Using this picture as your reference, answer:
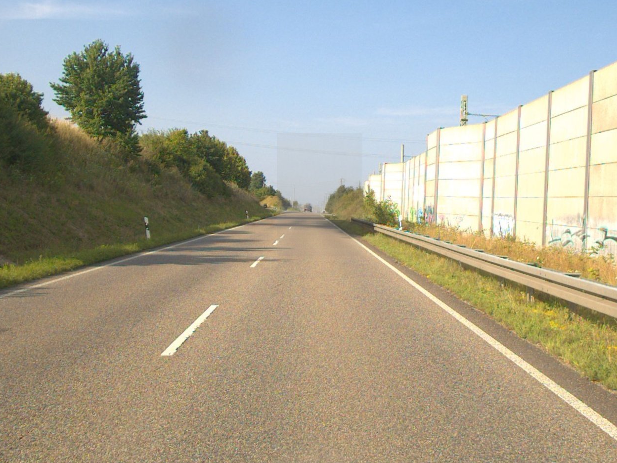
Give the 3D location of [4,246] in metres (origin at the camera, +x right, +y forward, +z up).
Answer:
(-8.77, 23.35, -0.40)

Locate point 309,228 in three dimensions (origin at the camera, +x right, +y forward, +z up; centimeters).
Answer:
(5, 3856, 13)

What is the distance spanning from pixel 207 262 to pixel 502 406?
16765mm

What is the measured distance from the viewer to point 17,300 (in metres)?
13.2

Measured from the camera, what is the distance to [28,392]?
676 cm

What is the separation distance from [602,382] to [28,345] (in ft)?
19.8

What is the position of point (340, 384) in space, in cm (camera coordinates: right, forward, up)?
(29, 712, -129)

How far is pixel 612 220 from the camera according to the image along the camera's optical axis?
24.4m

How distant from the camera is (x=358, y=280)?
17495 mm

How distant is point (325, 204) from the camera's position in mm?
38215

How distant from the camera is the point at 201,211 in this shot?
73639mm

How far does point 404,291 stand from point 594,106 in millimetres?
14209

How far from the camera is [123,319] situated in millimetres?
11091

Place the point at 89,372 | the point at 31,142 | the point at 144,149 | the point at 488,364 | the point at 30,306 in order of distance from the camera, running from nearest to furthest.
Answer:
the point at 89,372 → the point at 488,364 → the point at 30,306 → the point at 31,142 → the point at 144,149

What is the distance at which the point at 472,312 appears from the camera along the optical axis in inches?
481

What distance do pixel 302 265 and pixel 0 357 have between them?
14130mm

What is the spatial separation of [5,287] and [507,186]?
2850cm

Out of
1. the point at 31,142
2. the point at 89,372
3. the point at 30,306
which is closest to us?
the point at 89,372

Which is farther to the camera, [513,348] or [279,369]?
[513,348]

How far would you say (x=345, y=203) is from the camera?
38034 millimetres

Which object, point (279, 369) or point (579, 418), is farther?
point (279, 369)

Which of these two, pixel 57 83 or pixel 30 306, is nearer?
pixel 30 306

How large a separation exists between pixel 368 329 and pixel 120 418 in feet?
16.1
